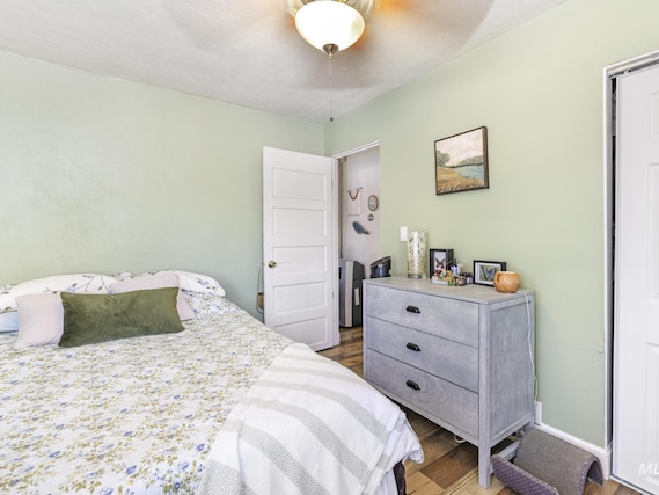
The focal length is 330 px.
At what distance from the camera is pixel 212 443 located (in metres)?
0.90

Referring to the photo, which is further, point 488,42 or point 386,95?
point 386,95

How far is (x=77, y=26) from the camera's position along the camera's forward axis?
1.90 m

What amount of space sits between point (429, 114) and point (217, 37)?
1.53 metres

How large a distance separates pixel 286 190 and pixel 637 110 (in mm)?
2455

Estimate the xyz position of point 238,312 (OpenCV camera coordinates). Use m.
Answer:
(-0.65, 0.46, 2.34)

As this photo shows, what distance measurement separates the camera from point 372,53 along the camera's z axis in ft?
7.23

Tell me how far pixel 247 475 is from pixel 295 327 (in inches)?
92.1

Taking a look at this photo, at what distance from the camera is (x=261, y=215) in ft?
10.7

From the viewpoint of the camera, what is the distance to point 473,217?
2.19 m

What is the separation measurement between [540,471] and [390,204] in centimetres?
197

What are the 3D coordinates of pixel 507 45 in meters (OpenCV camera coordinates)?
(1.07, -1.21, 1.98)

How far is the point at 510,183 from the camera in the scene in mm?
1996

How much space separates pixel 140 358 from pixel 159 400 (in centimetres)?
50

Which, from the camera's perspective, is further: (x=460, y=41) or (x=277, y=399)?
(x=460, y=41)

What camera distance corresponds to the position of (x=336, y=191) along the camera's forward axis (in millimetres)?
3524

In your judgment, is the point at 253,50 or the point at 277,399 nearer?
the point at 277,399

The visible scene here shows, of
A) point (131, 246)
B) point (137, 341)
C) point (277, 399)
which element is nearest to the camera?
point (277, 399)

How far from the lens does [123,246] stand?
2.58 m

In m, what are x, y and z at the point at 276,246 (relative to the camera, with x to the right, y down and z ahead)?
(-0.50, -0.01, 3.10)

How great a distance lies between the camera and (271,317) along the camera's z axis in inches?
121

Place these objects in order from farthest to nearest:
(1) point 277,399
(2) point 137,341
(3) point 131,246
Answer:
(3) point 131,246
(2) point 137,341
(1) point 277,399

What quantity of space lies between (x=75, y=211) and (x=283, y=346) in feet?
6.40
